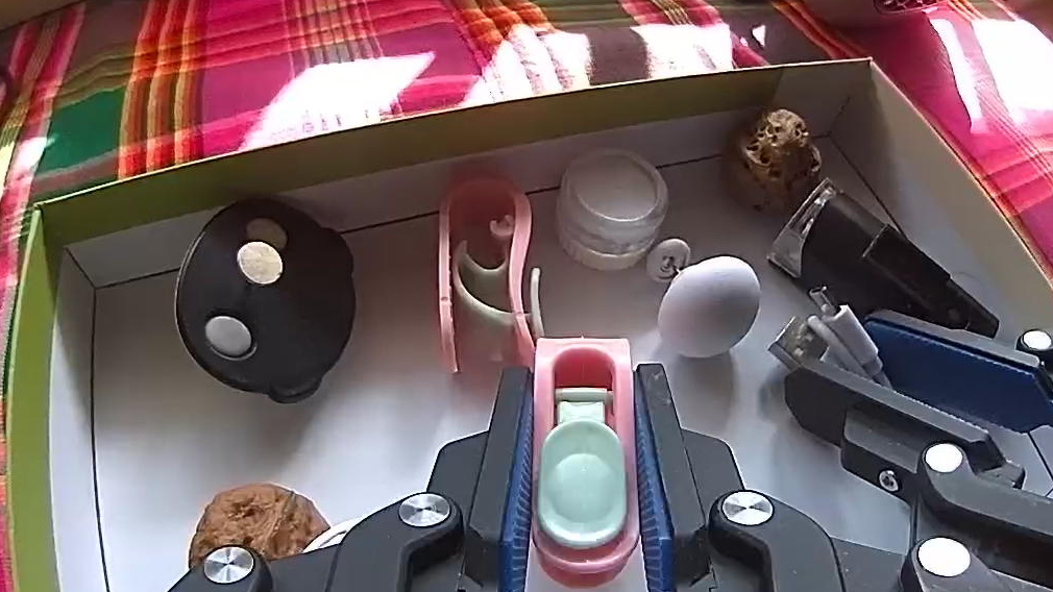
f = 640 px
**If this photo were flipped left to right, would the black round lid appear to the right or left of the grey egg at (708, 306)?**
right

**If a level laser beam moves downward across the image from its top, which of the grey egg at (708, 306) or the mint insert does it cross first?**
the grey egg

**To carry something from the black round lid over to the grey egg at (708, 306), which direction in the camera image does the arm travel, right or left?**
right

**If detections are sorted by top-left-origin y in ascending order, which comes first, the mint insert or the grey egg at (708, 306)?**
the grey egg

